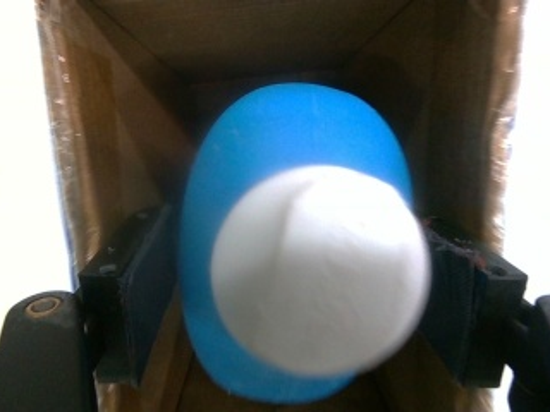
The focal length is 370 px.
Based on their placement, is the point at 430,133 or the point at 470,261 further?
the point at 430,133

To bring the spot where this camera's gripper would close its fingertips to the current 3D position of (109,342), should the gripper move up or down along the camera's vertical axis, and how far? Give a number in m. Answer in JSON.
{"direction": "down", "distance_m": 0.019}

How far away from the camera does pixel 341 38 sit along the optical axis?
155 mm

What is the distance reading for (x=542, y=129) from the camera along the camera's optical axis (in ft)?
0.816

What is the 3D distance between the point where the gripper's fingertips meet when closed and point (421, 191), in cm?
4.7

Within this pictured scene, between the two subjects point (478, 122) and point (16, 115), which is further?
point (16, 115)

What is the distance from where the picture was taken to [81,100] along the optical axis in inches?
3.30

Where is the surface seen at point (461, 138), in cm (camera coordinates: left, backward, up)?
(-4.7, -9.8, 1.7)

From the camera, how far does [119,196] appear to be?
8.8cm

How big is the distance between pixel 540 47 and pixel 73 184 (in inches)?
10.95

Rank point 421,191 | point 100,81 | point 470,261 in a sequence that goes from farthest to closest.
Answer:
1. point 421,191
2. point 100,81
3. point 470,261

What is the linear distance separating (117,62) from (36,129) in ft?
0.613

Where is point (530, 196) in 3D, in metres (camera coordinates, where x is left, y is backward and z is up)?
(-0.166, -0.256, 0.006)

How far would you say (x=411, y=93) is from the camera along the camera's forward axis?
124 millimetres

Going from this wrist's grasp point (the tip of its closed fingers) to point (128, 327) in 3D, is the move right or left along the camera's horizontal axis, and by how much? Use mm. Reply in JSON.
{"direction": "left", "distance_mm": 29}

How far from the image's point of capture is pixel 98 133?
93mm

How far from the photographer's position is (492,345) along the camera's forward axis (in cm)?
7.3

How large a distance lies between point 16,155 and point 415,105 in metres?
0.267

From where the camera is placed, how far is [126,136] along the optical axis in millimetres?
114

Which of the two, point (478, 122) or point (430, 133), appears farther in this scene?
point (430, 133)

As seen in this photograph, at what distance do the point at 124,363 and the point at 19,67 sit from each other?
262 mm

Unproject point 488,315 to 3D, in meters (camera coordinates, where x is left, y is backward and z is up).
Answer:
(-0.039, -0.071, -0.020)

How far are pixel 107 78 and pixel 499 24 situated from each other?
95mm

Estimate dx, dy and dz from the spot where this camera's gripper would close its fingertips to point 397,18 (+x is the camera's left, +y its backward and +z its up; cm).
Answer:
(-4.1, -1.9, 7.2)

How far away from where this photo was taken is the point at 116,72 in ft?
0.351

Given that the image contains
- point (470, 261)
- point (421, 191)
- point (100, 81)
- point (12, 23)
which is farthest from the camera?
point (12, 23)

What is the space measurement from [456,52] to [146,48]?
95mm
